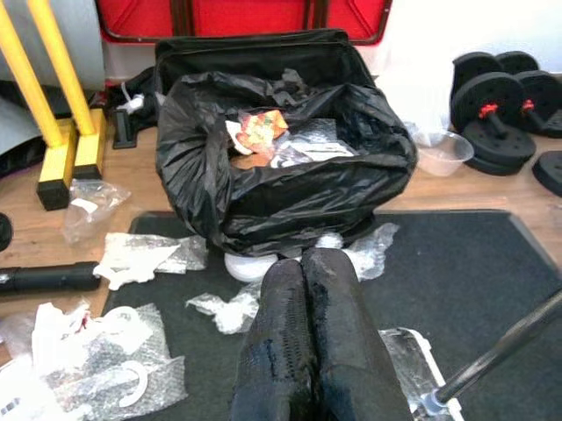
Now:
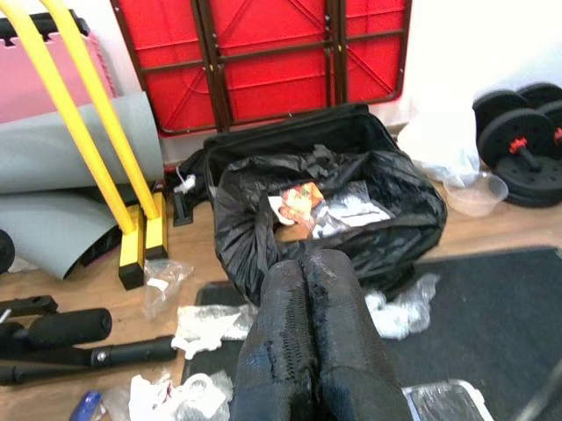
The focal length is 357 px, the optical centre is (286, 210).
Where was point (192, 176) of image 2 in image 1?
[140, 96]
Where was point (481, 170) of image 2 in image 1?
[449, 131]
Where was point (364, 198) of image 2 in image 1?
[331, 137]
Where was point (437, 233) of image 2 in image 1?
[405, 179]
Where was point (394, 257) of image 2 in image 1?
[357, 198]
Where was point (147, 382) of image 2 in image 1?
[58, 311]
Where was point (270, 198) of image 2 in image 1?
[227, 122]
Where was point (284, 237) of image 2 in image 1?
[239, 165]
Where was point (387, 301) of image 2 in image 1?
[343, 246]
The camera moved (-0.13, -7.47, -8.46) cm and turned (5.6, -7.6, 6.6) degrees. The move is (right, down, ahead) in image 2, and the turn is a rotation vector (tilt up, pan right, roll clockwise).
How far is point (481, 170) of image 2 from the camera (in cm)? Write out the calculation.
In image 1: (449, 131)
Lens distortion: small
Without the rotation = (449, 131) rotated by (-5.6, 7.6, -6.6) degrees = (497, 141)
Disparity in y = 141 - 170 = -29 px
Pixels from centre = 141 - 210 = -69 px
Depth = (focal length * move down - pixels from centre * move ahead) / disparity = (357 * (-7.47) - (-69) * (-8.46)) / (-29) = (-2666.79 - 583.74) / (-29) = -3250.53 / (-29) = 112.1 cm
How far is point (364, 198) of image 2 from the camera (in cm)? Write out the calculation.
In image 1: (331, 137)
Lens distortion: small
Without the rotation = (331, 137) rotated by (-5.6, 7.6, -6.6) degrees = (372, 164)
Disparity in y = 164 - 198 = -34 px
Pixels from centre = 164 - 210 = -46 px
Depth = (focal length * move down - pixels from centre * move ahead) / disparity = (357 * (-7.47) - (-46) * (-8.46)) / (-34) = (-2666.79 - 389.16) / (-34) = -3055.95 / (-34) = 89.9 cm
